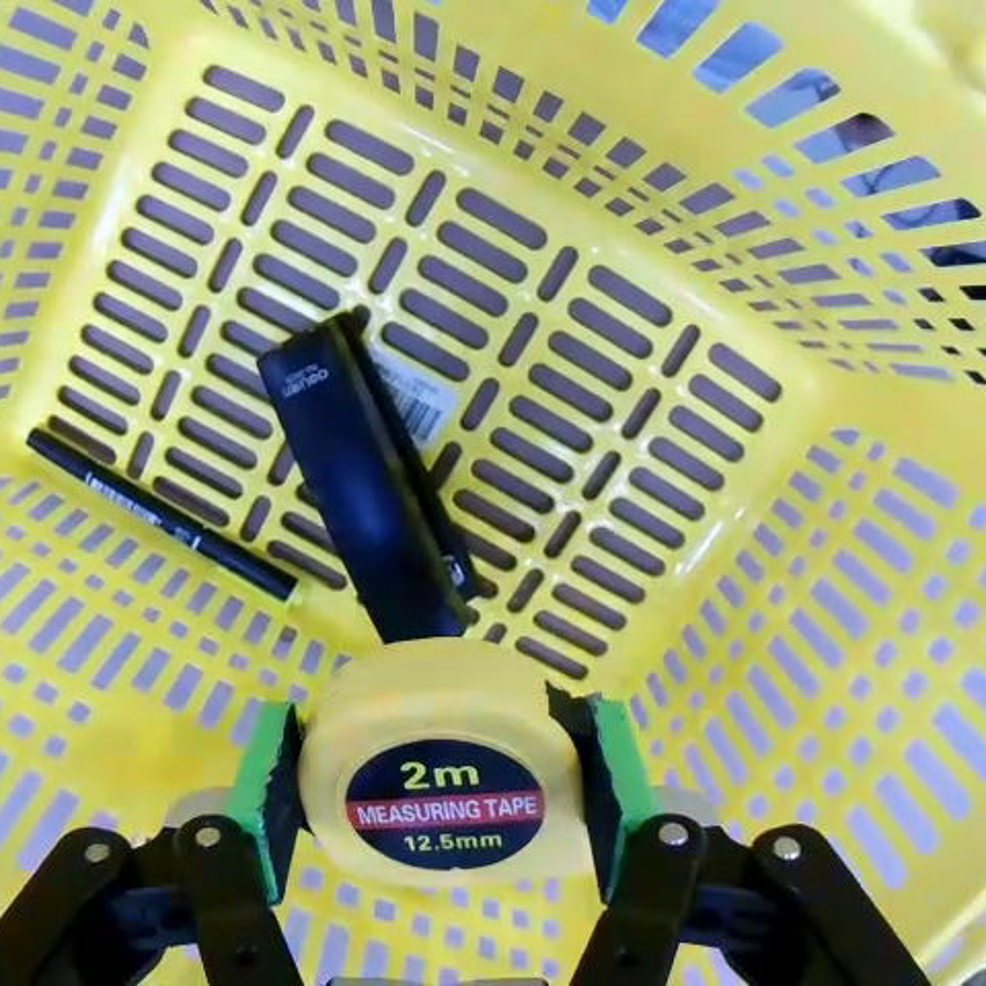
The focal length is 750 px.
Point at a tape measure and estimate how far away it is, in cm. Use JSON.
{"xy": [440, 771], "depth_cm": 12.3}
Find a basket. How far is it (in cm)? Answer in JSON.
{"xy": [806, 574], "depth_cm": 23.0}
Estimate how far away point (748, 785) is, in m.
0.210
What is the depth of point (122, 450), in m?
0.282
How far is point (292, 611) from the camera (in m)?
0.295
